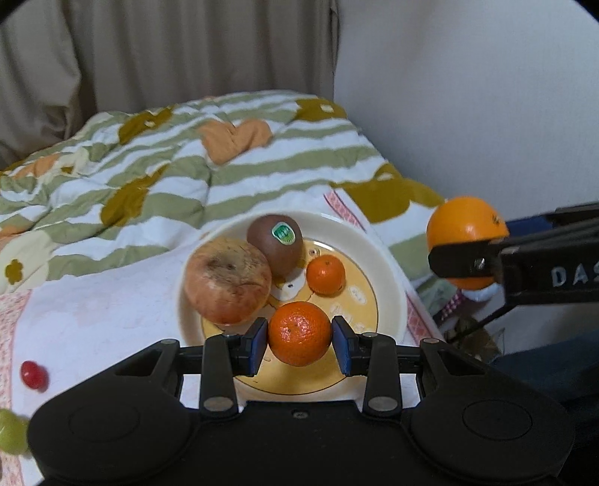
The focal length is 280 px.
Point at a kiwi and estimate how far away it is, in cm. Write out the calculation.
Position in the image: (275, 245)
Edge pixels: (261, 216), (296, 267)
Apparent size = sqrt((296 - 261)^2 + (267 - 216)^2) = 62 px
True size: about 5.9 cm
Depth = focal length * true size / apparent size = 280 * 5.9 / 62 = 26.6 cm
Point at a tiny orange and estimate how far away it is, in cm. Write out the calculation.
Position in the image: (325, 273)
Edge pixels: (326, 254), (326, 296)
Apparent size = 296 - 254 = 42 px
True size: about 3.9 cm
Depth = focal length * true size / apparent size = 280 * 3.9 / 42 = 26.0 cm
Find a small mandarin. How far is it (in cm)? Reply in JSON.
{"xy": [299, 332], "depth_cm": 13.9}
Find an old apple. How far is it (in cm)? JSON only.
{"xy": [227, 280], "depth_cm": 19.5}
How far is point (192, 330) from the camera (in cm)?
21.4
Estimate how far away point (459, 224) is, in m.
0.135
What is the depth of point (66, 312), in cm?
22.8
